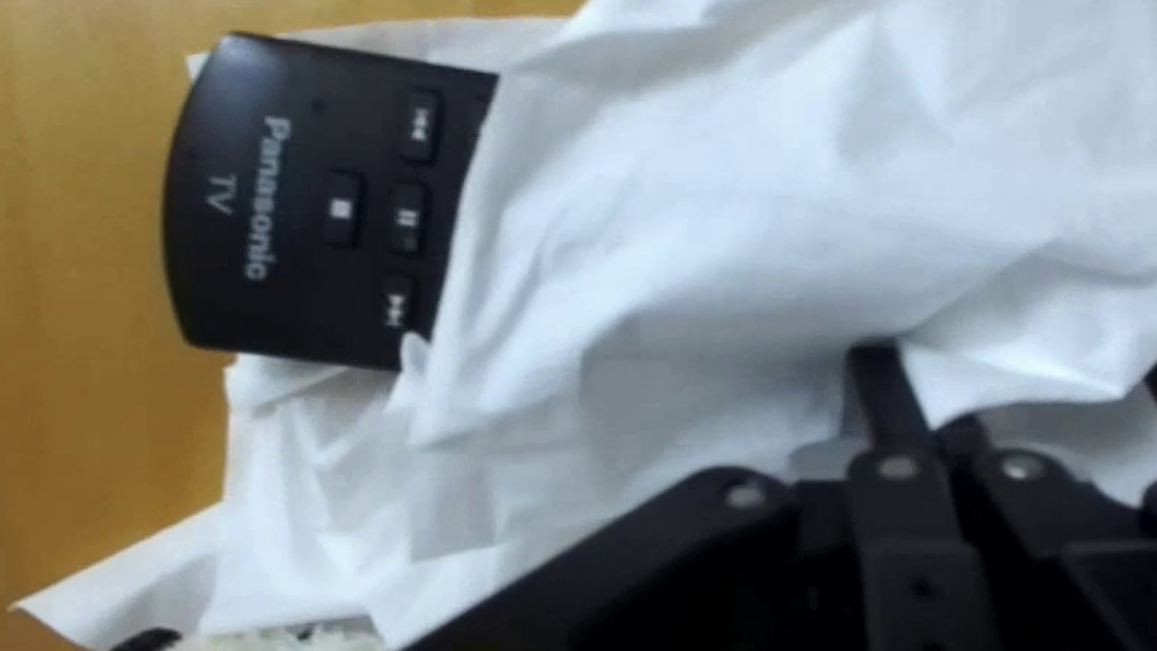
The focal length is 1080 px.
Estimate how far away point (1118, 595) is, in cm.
9.6
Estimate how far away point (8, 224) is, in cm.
18.5
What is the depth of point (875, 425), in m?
0.142
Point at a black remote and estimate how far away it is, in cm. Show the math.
Position in the image: (325, 141)
Edges: (294, 357), (343, 49)
Size in the image = √((343 − 294)² + (357 − 49)²) = 312 px
Actual size ≈ 4.9 cm
Depth = focal length × actual size ÷ size in the image = 1080 × 4.9 ÷ 312 = 17.0 cm
